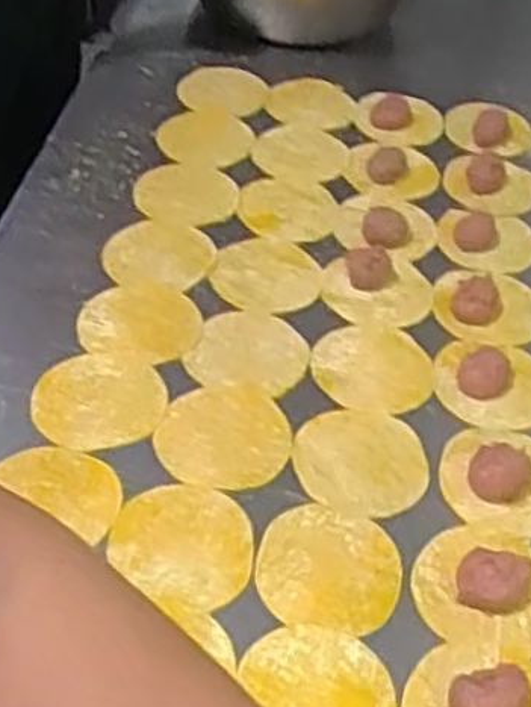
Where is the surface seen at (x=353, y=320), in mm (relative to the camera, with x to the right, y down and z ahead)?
(63, -24, 703)

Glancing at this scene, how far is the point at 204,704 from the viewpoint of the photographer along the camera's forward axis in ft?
0.940

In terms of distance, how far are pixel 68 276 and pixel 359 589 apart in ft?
1.052

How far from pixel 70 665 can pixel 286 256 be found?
509 mm

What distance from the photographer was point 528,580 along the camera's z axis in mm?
549

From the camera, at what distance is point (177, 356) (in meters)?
0.674

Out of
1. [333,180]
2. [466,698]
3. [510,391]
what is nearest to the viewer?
[466,698]

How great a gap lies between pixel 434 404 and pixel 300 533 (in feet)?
0.462

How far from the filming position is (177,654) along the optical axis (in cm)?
29.5

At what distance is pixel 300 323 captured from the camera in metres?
0.698

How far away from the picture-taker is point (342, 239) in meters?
0.764

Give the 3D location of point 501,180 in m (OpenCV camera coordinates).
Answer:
(0.200, -0.146, 0.818)

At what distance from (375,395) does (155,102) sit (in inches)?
15.30

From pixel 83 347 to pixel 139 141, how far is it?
0.813ft

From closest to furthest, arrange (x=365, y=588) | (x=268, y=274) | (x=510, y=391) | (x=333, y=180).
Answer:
(x=365, y=588)
(x=510, y=391)
(x=268, y=274)
(x=333, y=180)

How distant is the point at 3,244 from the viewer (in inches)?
29.42

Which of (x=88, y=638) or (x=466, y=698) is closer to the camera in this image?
(x=88, y=638)

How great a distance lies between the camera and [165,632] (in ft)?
0.979

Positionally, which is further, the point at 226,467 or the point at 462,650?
the point at 226,467

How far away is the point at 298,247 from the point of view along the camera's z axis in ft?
2.503

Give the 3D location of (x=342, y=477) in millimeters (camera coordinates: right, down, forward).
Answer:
(47, 76, 606)

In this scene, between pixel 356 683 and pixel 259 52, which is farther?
pixel 259 52

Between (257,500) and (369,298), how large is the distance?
0.194m
